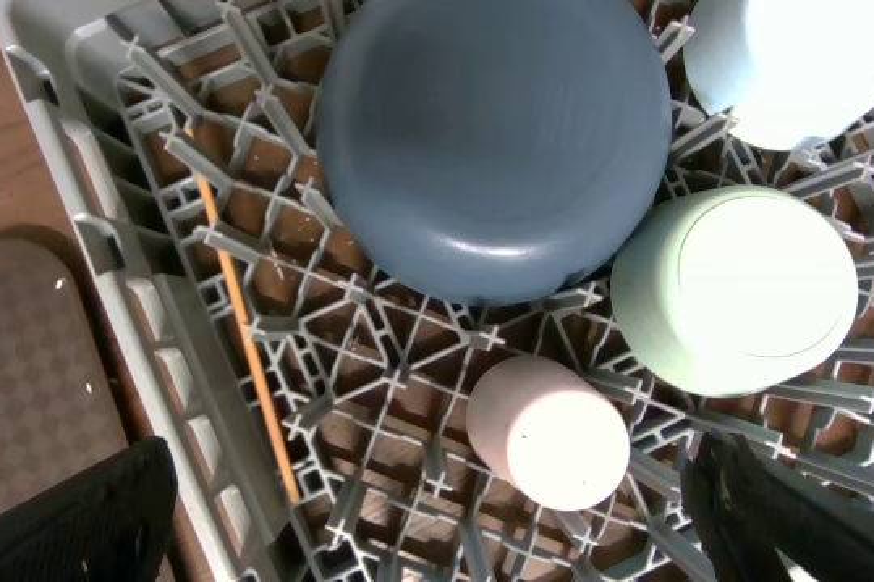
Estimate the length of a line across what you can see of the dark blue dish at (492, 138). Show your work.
Physical span ≈ 18.0 cm
Opposite edges: (318, 152), (667, 152)
Span in pixels = 667 - 318 = 349 px
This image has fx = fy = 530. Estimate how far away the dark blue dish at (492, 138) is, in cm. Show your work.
Depth = focal length × physical span / span in pixels = 530 × 18.0 / 349 = 27.3 cm
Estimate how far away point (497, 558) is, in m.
0.34
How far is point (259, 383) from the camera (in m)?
0.32
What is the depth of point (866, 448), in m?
0.33
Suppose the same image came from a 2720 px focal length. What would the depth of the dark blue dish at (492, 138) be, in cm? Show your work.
Depth = focal length × physical span / span in pixels = 2720 × 18.0 / 349 = 140.3 cm
